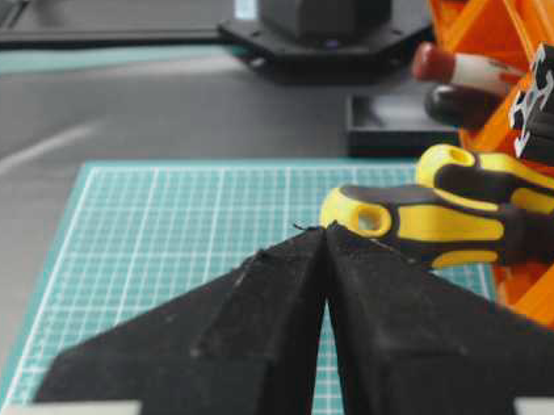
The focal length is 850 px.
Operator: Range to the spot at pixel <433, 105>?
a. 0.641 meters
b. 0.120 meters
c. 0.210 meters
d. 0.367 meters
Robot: d.
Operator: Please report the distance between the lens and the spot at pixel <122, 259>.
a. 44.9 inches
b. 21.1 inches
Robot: b.
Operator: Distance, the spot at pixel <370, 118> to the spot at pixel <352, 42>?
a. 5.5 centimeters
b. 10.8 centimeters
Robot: b.
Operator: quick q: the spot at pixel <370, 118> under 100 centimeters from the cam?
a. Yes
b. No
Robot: a.
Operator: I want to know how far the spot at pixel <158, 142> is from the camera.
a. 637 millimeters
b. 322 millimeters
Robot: a.
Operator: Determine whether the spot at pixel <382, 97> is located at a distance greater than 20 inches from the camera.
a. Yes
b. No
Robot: a.
